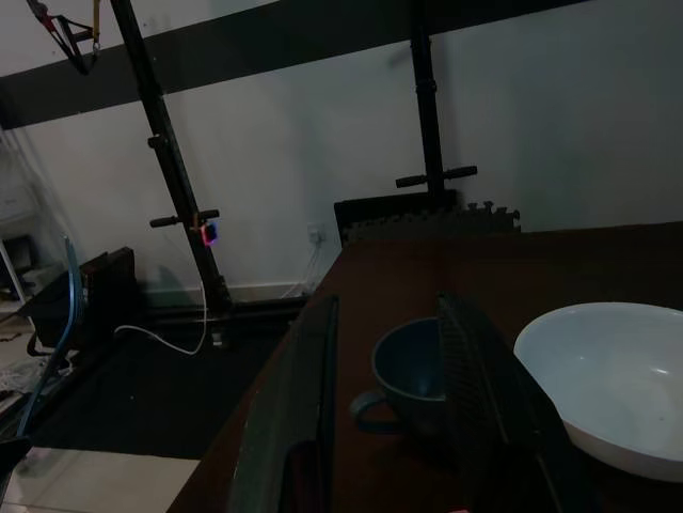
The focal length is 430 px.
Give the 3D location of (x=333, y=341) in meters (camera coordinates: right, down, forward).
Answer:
(-0.002, 0.018, 0.086)

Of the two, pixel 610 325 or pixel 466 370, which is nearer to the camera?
pixel 466 370

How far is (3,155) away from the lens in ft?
5.575

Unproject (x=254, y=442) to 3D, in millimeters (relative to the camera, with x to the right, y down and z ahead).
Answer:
(-14, 29, 65)

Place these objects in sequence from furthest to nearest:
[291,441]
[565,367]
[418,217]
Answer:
[418,217] > [565,367] > [291,441]

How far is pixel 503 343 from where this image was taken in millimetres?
83

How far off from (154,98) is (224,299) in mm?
683

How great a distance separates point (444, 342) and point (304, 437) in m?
0.045

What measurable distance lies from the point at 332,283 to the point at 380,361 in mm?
279

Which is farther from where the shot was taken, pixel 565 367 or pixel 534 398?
pixel 565 367

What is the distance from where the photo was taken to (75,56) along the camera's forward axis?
1.059m

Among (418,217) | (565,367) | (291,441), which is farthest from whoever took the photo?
(418,217)

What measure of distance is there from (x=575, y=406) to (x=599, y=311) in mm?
88

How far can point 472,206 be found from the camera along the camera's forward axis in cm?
122.6

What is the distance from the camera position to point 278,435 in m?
0.065

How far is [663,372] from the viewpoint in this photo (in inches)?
13.13

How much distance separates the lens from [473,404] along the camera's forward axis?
3.00 inches

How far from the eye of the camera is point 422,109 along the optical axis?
1.164 metres

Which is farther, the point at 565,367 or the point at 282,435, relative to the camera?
the point at 565,367

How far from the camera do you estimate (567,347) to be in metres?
0.347

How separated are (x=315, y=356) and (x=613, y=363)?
0.349 meters

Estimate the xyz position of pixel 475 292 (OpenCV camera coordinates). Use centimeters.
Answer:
(15.2, 4.9, 50.1)

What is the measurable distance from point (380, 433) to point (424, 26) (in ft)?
3.463
